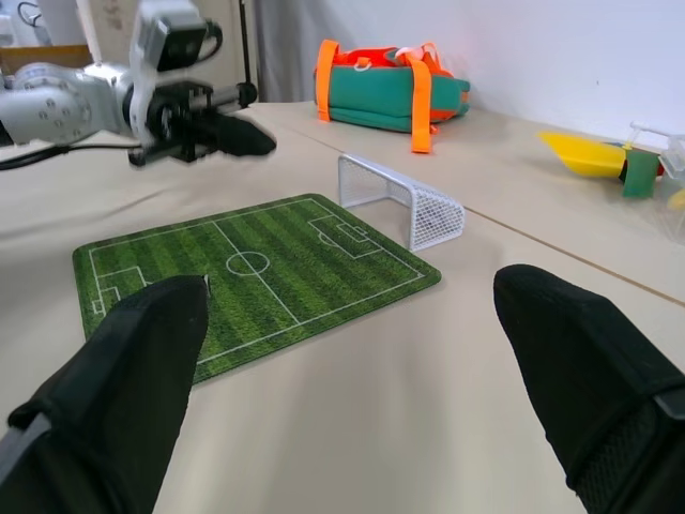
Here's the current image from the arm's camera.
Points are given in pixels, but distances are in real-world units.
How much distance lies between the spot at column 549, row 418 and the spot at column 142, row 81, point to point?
36.4 cm
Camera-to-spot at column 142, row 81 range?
33.7 cm
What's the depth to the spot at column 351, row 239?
36.3 cm
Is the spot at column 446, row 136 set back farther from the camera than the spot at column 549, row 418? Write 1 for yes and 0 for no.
1
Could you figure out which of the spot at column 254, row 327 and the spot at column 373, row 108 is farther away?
the spot at column 373, row 108
